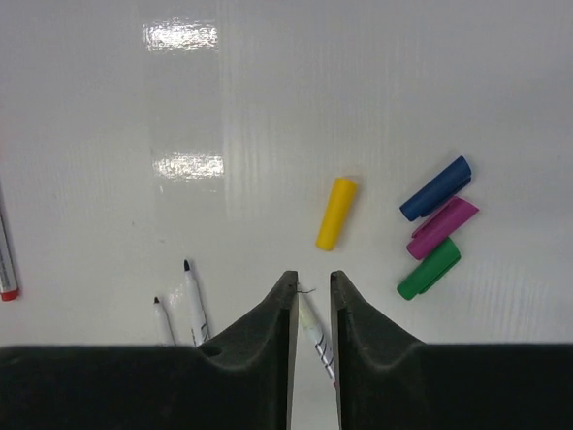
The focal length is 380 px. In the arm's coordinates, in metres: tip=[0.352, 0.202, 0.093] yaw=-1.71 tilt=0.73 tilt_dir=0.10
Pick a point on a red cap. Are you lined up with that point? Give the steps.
Red cap: at (12, 295)
Where the gripper would land if lowered straight down: (342, 241)
Error right in the picture ≈ -0.242 m
Error up in the picture ≈ -0.046 m
Picture right, in the arm's axes = (cos(yaw), sin(yaw)) = (cos(-1.71), sin(-1.71)) = (-0.139, -0.990)
Picture up, in the arm's axes = (-sin(yaw), cos(yaw)) = (0.990, -0.139)
Move = error right * picture right + error up * picture up = -0.242 * (-0.139, -0.990) + (-0.046) * (0.990, -0.139) = (-0.012, 0.246) m
Target = tip + move = (0.352, 0.202) + (-0.012, 0.246) = (0.340, 0.448) m
Distance to move = sqrt((-0.012)^2 + 0.246^2) = 0.246 m
Lined up (within 0.02 m)? 0.246 >= 0.02, so no
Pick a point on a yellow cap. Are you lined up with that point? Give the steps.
Yellow cap: at (343, 189)
Where the gripper would land if lowered straight down: (342, 241)
Error right in the picture ≈ 0.003 m
Error up in the picture ≈ 0.031 m
Picture right, in the arm's axes = (cos(yaw), sin(yaw)) = (cos(-1.71), sin(-1.71)) = (-0.139, -0.990)
Picture up, in the arm's axes = (-sin(yaw), cos(yaw)) = (0.990, -0.139)
Move = error right * picture right + error up * picture up = 0.003 * (-0.139, -0.990) + 0.031 * (0.990, -0.139) = (0.030, -0.007) m
Target = tip + move = (0.352, 0.202) + (0.030, -0.007) = (0.382, 0.195) m
Distance to move = sqrt(0.030^2 + (-0.007)^2) = 0.031 m
Lined up (within 0.02 m)? 0.031 >= 0.02, so no
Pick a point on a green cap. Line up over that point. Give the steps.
Green cap: at (438, 262)
Where the gripper would land if lowered straight down: (342, 241)
Error right in the picture ≈ 0.054 m
Error up in the picture ≈ -0.009 m
Picture right, in the arm's axes = (cos(yaw), sin(yaw)) = (cos(-1.71), sin(-1.71)) = (-0.139, -0.990)
Picture up, in the arm's axes = (-sin(yaw), cos(yaw)) = (0.990, -0.139)
Move = error right * picture right + error up * picture up = 0.054 * (-0.139, -0.990) + (-0.009) * (0.990, -0.139) = (-0.016, -0.052) m
Target = tip + move = (0.352, 0.202) + (-0.016, -0.052) = (0.336, 0.150) m
Distance to move = sqrt((-0.016)^2 + (-0.052)^2) = 0.054 m
Already lined up (within 0.02 m)? 0.054 >= 0.02, so no
